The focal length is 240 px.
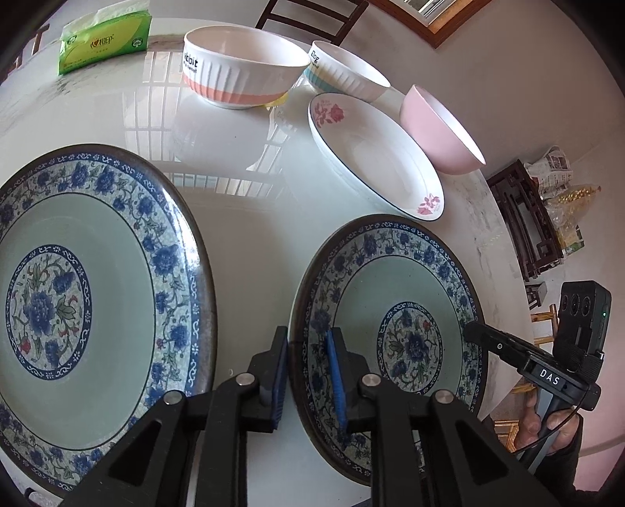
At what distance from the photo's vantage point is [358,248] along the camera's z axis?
154 mm

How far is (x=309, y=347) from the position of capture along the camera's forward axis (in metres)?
0.11

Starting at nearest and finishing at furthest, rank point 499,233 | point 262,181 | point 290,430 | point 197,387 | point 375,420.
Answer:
1. point 375,420
2. point 197,387
3. point 290,430
4. point 262,181
5. point 499,233

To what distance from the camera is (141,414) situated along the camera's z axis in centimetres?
7.5

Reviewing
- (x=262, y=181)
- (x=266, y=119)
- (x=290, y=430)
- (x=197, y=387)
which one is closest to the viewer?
(x=197, y=387)

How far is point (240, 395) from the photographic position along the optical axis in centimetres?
6.9

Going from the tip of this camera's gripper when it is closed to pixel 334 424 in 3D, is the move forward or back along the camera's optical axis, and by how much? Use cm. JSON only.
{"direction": "back", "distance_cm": 2.6}

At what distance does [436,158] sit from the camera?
9.66 inches

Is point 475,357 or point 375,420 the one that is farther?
point 475,357

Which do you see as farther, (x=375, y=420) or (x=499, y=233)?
(x=499, y=233)

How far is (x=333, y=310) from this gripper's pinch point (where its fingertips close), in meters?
0.02

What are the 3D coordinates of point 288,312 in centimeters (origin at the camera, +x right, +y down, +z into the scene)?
(-1.1, 2.5, 13.6)

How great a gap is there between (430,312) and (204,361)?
17.3 centimetres

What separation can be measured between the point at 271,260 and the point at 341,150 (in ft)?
0.48

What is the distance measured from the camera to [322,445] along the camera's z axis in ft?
0.29

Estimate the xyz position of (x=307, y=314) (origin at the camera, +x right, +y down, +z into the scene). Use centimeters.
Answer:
(-0.1, 2.3, 11.8)

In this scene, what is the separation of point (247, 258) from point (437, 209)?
0.20m

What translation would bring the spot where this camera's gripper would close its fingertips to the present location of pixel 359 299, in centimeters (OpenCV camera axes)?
(3.4, -1.5, 2.2)

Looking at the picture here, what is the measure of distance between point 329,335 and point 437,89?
58.86 inches

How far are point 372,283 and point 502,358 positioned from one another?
14.3 cm

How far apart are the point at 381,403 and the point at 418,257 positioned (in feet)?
0.48

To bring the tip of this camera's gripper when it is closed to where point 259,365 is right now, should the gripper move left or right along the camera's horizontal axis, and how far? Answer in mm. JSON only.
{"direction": "left", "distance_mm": 19}

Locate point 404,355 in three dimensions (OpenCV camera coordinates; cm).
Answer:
(7.0, 6.3, 15.6)

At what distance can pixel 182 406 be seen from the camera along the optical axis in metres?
0.06

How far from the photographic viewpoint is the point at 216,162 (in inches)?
5.83

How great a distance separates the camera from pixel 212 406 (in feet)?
0.20

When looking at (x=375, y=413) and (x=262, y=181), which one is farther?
(x=262, y=181)
